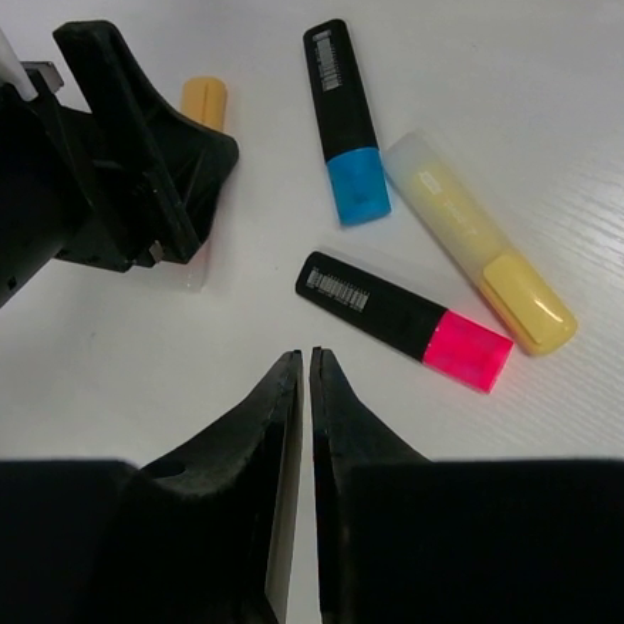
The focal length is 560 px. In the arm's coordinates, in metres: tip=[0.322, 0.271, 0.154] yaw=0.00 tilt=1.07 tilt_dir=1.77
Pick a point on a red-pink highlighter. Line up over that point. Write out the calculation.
Red-pink highlighter: at (417, 327)
Going straight down, the gripper lands at: (410, 368)
Error right in the picture: about 0.007 m
Error up in the picture: about 0.018 m
Picture right, in the arm's axes = (cos(yaw), sin(yaw)) = (cos(0.00), sin(0.00)) = (1.000, 0.000)
Picture up, in the arm's axes = (-sin(yaw), cos(yaw)) = (0.000, 1.000)
Move = error right * picture right + error up * picture up = 0.007 * (1.000, 0.000) + 0.018 * (0.000, 1.000) = (0.007, 0.018) m
Goal = tip + move = (0.322, 0.271) + (0.007, 0.018) = (0.329, 0.289) m
Length of the move = sqrt(0.007^2 + 0.018^2) = 0.019 m
Already lined up (within 0.02 m)? 0.019 < 0.02, so yes
